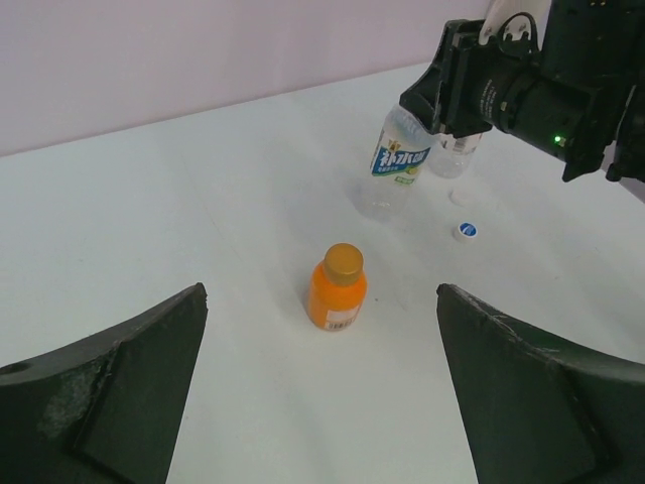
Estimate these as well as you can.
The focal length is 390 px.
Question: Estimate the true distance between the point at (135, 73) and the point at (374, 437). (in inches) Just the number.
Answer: 24.0

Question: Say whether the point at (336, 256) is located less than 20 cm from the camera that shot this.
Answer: Nope.

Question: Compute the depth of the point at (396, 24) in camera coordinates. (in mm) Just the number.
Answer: 759

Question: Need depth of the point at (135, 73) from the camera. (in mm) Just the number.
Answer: 599

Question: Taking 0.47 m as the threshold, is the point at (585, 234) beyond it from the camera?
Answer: Yep.

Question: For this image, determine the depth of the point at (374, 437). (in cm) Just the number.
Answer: 41.5

